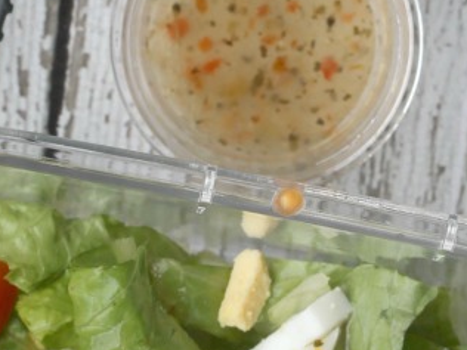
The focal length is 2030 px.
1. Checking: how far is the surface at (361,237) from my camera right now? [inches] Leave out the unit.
16.0
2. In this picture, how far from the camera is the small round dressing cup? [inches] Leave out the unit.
18.1
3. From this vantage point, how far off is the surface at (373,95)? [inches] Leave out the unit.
17.9
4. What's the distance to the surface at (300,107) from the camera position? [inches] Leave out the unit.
18.1
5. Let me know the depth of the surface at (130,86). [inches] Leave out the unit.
17.8
